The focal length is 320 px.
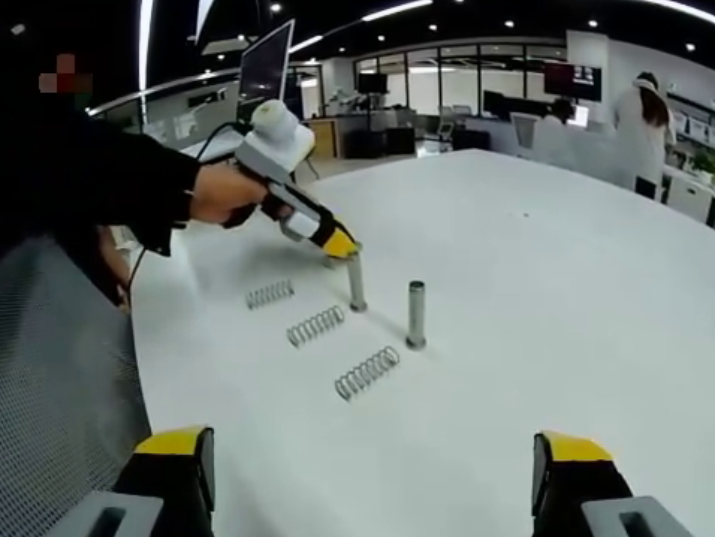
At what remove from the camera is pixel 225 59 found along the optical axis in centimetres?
448.5

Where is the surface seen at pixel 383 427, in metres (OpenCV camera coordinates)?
(0.017, 0.103, 0.187)

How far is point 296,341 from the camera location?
0.268 m

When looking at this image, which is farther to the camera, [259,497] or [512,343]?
[512,343]

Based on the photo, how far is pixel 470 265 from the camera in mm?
356

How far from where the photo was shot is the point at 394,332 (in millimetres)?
267

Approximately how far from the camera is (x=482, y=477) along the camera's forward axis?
0.475ft

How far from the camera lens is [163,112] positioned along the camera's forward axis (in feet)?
14.593

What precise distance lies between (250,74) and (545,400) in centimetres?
88.4

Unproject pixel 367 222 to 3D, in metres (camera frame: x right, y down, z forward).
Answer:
(0.015, -0.074, 0.499)

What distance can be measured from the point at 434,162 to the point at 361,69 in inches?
233.19

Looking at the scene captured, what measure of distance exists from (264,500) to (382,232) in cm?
37.8

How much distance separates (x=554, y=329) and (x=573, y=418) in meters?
0.098

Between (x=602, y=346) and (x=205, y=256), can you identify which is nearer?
(x=602, y=346)

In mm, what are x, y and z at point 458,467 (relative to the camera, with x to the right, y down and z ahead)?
(60, 117, 154)

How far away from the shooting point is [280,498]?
0.145 metres

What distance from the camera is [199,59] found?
14.103 ft

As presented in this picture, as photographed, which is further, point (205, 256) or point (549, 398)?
point (205, 256)

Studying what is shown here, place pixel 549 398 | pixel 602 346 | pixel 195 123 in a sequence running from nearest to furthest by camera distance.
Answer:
1. pixel 549 398
2. pixel 602 346
3. pixel 195 123

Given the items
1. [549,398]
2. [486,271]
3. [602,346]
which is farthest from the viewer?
[486,271]

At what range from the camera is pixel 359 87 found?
4309mm

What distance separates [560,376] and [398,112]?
529.4 centimetres

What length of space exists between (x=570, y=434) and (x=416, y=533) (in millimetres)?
122
